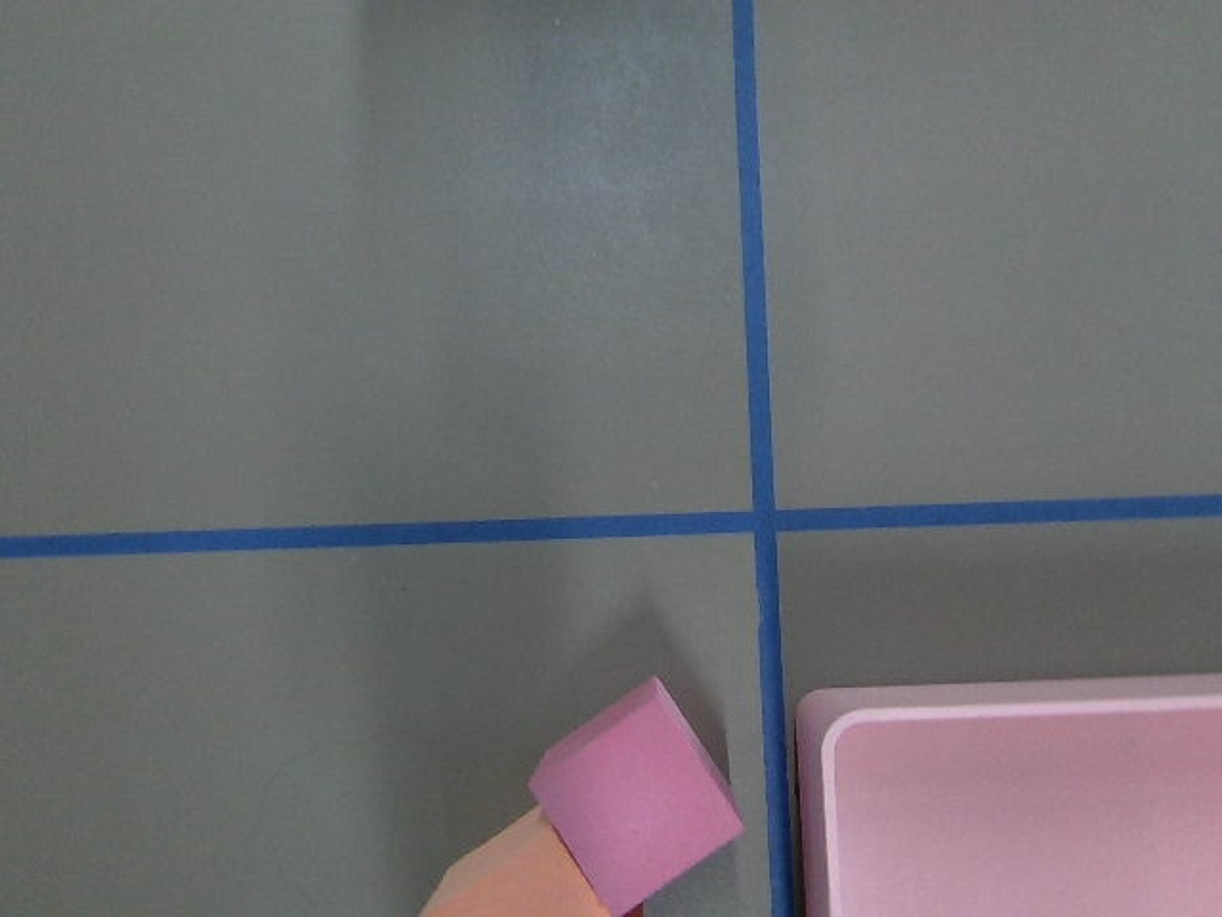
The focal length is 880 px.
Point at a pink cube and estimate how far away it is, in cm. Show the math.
Pixel: (634, 793)
Endpoints: (566, 844), (706, 750)
Span in pixels = √((706 - 566)² + (844 - 750)²) = 169 px
Real span ≈ 6.0 cm
Depth = focal length × real span / span in pixels = 880 × 6.0 / 169 = 31.2 cm
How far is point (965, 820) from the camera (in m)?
0.385
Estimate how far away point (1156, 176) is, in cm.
41.3
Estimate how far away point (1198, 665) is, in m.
0.390
